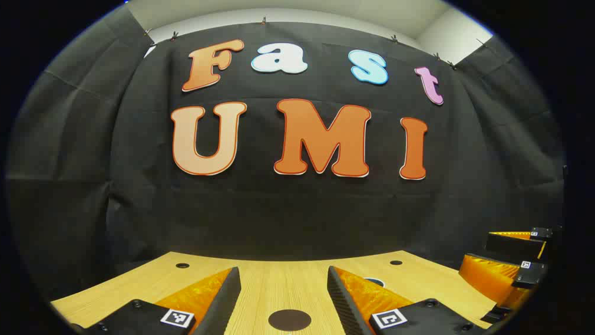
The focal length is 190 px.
Operator: What's the distance to the spot at column 247, row 273 from the camera position?
Robot: Looks like 48.5 cm.
Operator: Which one's nearer, the dark round coaster at column 290, row 319 or the spot at column 277, row 248?
Robot: The dark round coaster at column 290, row 319 is the nearer one.
Operator: What's the camera depth reading for the wooden desktop at column 260, row 290?
Robot: The depth is 39.2 cm.
Operator: Please report the distance between the lens and the spot at column 311, row 130.
Robot: Around 61.0 cm.
Operator: Work out how far the spot at column 406, row 192 is from the camera's viewpoint.
Robot: It's 66.8 cm away.
